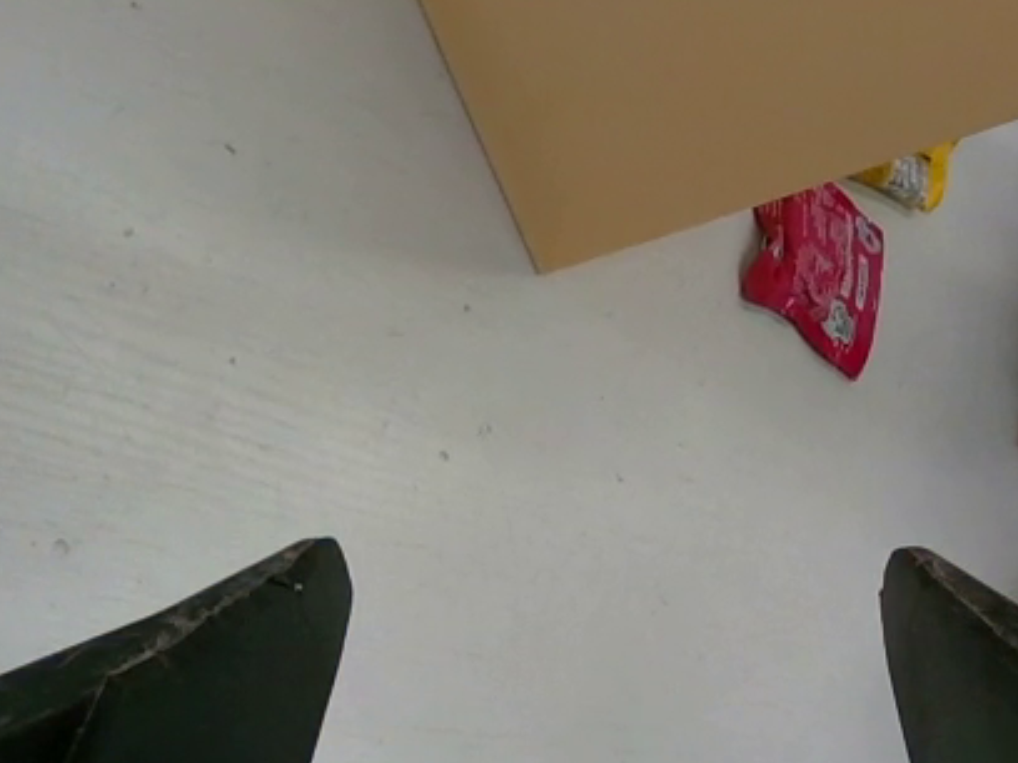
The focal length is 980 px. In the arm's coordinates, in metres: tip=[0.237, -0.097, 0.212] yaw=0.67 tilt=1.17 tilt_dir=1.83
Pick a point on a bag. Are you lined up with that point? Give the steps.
Bag: pixel (864, 23)
Spot straight below the gripper: (183, 571)
Gap right in the picture ≈ 0.105 m
Gap up in the picture ≈ 0.140 m
Picture right, in the arm's axes = (cos(yaw), sin(yaw)) = (cos(0.67), sin(0.67)) = (0.784, 0.621)
Picture up, in the arm's axes = (-sin(yaw), cos(yaw)) = (-0.621, 0.784)
Move = gap right · picture right + gap up · picture up = 0.105 · (0.784, 0.621) + 0.140 · (-0.621, 0.784) = (-0.005, 0.175) m
New position = tip + move = (0.237, -0.097) + (-0.005, 0.175) = (0.232, 0.078) m
Length of the move = √((-0.005)² + 0.175²) = 0.175 m
Lined up (within 0.02 m)? 0.175 ≥ 0.02, so no
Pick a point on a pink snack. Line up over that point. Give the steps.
Pink snack: pixel (817, 278)
Spot straight below the gripper: (183, 571)
Gap right in the picture ≈ 0.272 m
Gap up in the picture ≈ 0.142 m
Picture right, in the arm's axes = (cos(yaw), sin(yaw)) = (cos(0.67), sin(0.67)) = (0.784, 0.621)
Picture up, in the arm's axes = (-sin(yaw), cos(yaw)) = (-0.621, 0.784)
Move = gap right · picture right + gap up · picture up = 0.272 · (0.784, 0.621) + 0.142 · (-0.621, 0.784) = (0.125, 0.280) m
New position = tip + move = (0.237, -0.097) + (0.125, 0.280) = (0.362, 0.183) m
Length of the move = √(0.125² + 0.280²) = 0.307 m
Lined up already (within 0.02 m)? 0.307 ≥ 0.02, so no
